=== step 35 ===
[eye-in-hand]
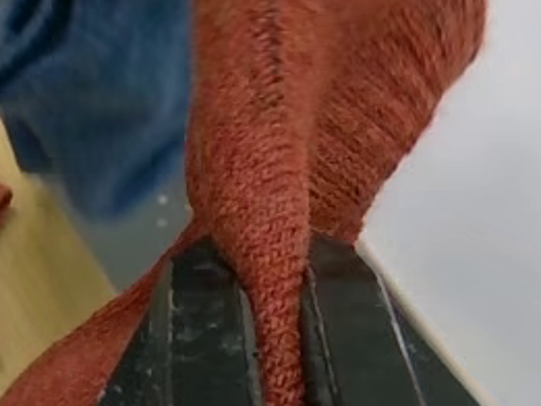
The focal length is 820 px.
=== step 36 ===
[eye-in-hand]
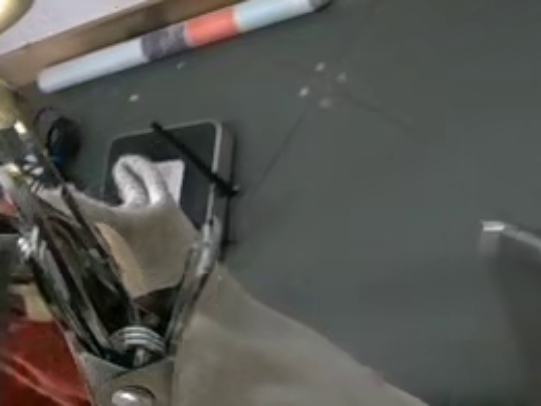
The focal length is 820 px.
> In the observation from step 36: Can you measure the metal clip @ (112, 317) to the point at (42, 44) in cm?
Around 139.1 centimeters.
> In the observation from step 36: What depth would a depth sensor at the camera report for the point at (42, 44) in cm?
The depth is 142.6 centimeters.
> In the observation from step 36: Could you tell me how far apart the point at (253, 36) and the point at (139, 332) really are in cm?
I get 118.3 centimeters.
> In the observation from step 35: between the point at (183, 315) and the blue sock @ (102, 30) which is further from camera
The blue sock @ (102, 30) is the more distant one.
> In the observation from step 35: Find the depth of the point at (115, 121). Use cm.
Depth: 19.2 centimeters.
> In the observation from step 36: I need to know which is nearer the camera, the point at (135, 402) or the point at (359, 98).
The point at (135, 402) is nearer.
